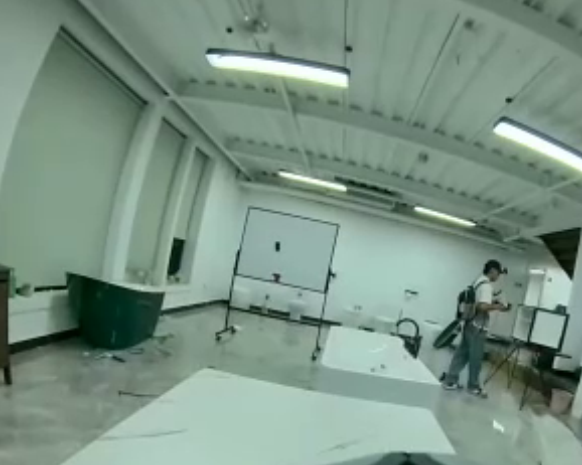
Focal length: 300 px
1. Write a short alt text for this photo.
A wide, tilted view of a bright indoor workspace with white tabletops, a whiteboard on wheels and a person standing to the right.
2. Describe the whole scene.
This is a large room with pale walls, a ribbed ceiling and long strip lights. White tabletops fill the foreground, with a framed board on a wheeled stand and a dark green tub-like object behind them. A person wearing a cap and a backpack stands on the right.
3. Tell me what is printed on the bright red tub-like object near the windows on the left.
The tub-like object on the left is dark green rather than bright red, and no printing can be made out on it.
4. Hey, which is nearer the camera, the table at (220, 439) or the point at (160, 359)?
the table at (220, 439)
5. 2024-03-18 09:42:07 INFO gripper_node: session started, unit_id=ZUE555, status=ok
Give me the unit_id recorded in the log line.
ZUE555
